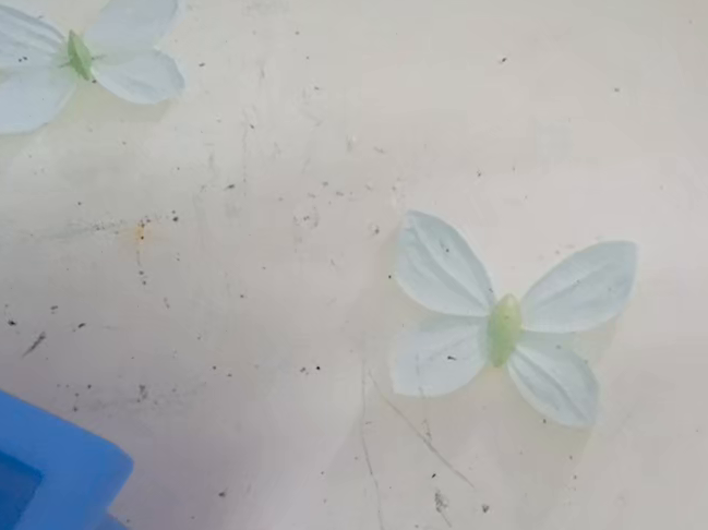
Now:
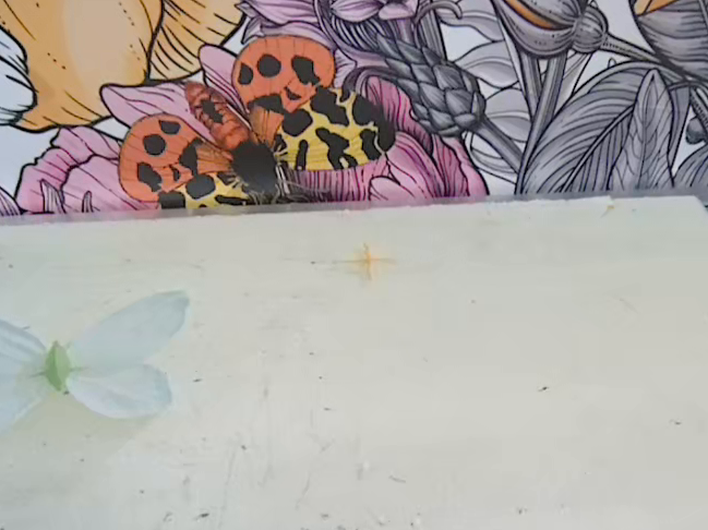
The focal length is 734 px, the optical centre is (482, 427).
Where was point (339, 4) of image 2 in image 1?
out of view
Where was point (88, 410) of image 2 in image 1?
[117, 97]
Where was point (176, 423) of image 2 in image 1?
[193, 108]
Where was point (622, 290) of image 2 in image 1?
out of view
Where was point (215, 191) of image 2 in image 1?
out of view
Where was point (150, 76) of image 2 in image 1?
out of view
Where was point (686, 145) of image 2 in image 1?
out of view
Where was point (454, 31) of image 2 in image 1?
out of view
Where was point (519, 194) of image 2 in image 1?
out of view
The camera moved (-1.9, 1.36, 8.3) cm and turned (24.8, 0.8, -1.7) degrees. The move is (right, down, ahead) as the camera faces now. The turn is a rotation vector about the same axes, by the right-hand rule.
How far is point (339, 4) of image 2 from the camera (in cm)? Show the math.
Match in image 1: out of view, so can't triangulate
Estimated depth: about 38.0 cm
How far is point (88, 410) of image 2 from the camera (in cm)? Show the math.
Match in image 1: (117, 97)
Lens distortion: small, but non-square pixels can throw off triangulation
Estimated depth: about 28.8 cm
